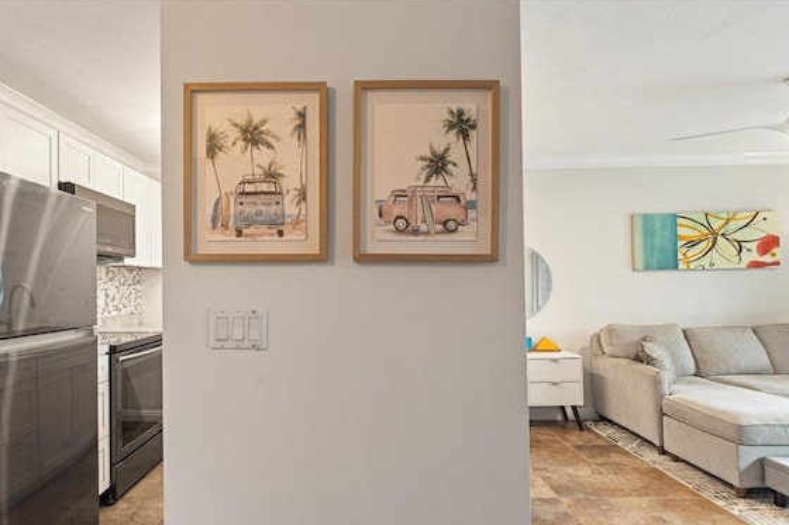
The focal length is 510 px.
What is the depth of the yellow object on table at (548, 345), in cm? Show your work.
Edges: (532, 348), (561, 349)
True span ≈ 26.8 cm
Apparent span = √((561 - 532)² + (349 - 348)²) = 29 px
Distance from the camera = focal length · true span / apparent span = 510 · 26.8 / 29 = 471.3 cm
